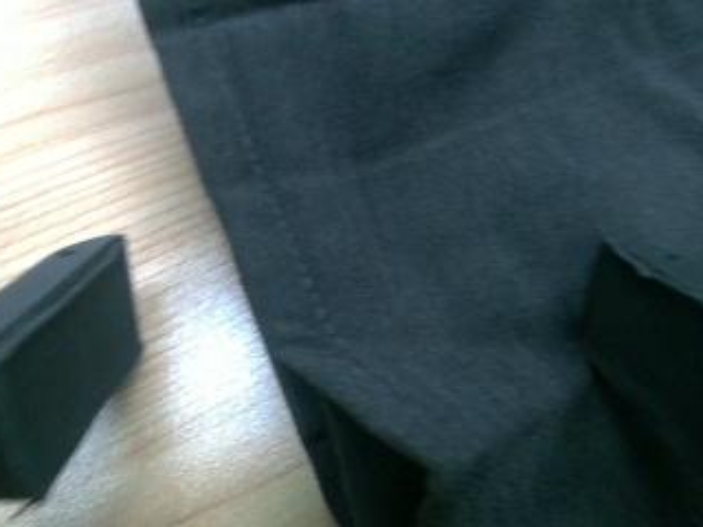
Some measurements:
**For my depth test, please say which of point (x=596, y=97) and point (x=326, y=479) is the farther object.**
point (x=596, y=97)

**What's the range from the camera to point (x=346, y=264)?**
104 mm

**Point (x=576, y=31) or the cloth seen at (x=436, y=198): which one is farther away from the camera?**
point (x=576, y=31)

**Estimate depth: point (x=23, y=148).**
122 mm

